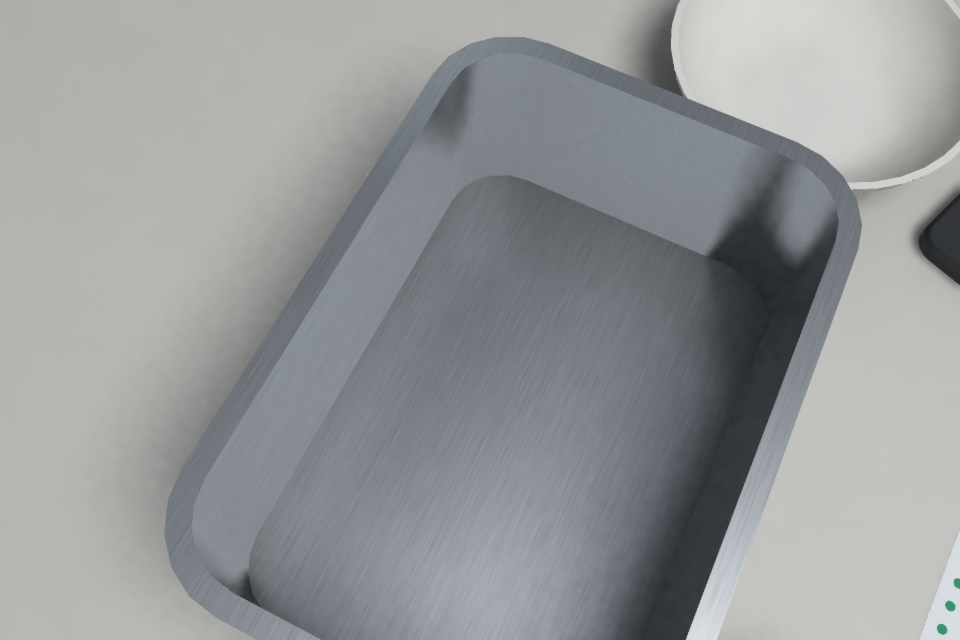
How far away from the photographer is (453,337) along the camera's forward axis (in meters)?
0.358

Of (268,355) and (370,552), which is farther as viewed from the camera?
(370,552)

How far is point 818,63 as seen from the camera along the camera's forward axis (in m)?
0.415

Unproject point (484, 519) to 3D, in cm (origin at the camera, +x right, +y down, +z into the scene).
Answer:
(0.2, 7.0, 33.0)

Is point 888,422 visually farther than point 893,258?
No

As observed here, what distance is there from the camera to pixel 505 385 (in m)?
0.351

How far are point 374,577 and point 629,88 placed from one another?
187 mm

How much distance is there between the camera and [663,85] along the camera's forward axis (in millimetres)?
413

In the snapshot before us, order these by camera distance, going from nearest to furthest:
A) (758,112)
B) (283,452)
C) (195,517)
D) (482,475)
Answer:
(195,517) < (283,452) < (482,475) < (758,112)

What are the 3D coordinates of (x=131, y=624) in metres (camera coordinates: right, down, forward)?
(-0.117, 0.102, 0.316)

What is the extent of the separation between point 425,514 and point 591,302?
0.341 feet

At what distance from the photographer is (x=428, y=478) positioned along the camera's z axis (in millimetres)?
336

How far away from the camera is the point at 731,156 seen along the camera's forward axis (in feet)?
1.041

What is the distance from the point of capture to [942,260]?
0.373 metres

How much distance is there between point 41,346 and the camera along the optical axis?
35.6 cm

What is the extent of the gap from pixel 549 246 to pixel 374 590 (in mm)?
148

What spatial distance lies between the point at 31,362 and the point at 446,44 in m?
0.217
